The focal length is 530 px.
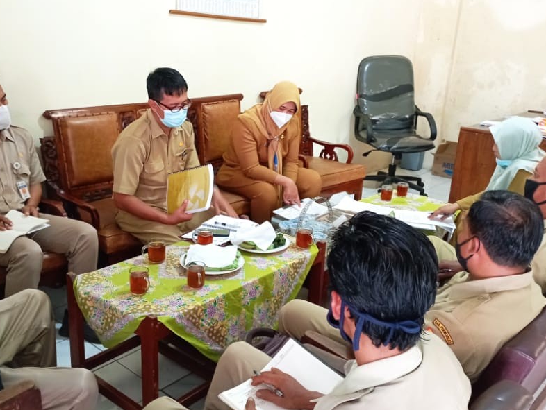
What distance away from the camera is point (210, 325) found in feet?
6.05

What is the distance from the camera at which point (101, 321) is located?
1.79 metres

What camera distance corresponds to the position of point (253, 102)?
4.08 metres

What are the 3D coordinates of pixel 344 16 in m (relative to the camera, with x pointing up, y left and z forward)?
(1.63, -0.61, 4.64)

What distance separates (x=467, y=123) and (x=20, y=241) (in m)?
4.79

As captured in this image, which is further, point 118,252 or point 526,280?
point 118,252

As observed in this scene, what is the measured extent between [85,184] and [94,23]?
92 cm

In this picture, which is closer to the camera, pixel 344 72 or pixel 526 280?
pixel 526 280

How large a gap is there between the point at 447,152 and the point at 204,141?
3301 mm

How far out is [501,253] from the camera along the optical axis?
5.05 feet

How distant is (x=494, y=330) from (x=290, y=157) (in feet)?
7.64

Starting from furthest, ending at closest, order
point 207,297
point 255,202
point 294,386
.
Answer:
point 255,202
point 207,297
point 294,386

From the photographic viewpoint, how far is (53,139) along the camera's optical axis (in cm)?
287

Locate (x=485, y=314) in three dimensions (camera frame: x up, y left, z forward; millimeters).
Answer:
(-298, -574, 1479)

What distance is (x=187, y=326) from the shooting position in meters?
1.76

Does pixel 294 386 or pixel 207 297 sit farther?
pixel 207 297

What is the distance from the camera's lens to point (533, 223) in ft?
5.07

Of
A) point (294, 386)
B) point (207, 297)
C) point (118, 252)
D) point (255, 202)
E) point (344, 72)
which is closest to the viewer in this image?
point (294, 386)

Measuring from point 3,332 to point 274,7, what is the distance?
3.11 meters

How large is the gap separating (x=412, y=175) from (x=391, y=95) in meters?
1.04

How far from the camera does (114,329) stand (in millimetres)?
1760

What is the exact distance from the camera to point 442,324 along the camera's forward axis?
1.50 metres

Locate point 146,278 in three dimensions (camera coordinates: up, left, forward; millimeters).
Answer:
(-253, 437, 1821)
